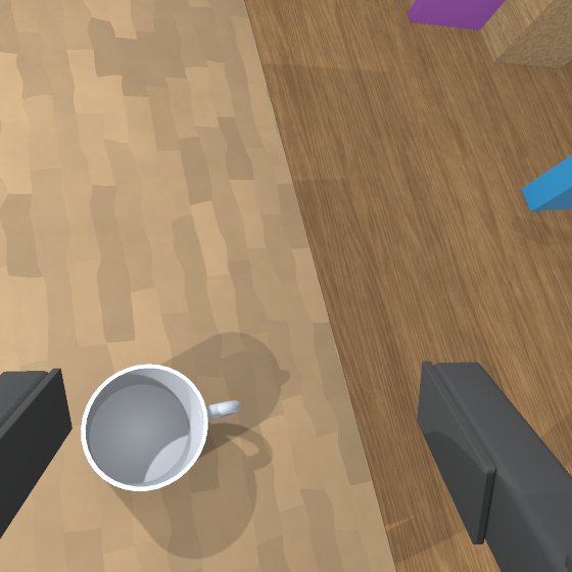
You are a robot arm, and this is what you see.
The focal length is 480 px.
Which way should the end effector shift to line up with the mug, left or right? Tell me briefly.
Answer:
That's left.
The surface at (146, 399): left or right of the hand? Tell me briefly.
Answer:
Easy: left.
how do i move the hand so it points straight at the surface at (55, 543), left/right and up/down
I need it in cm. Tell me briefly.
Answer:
Jog 16.9 centimeters left and 25.3 centimeters down.
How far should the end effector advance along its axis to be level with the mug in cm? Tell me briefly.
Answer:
Roughly 25.7 centimeters ahead of the tips.
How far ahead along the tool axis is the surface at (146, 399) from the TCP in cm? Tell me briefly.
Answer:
Around 27.2 centimeters to go.
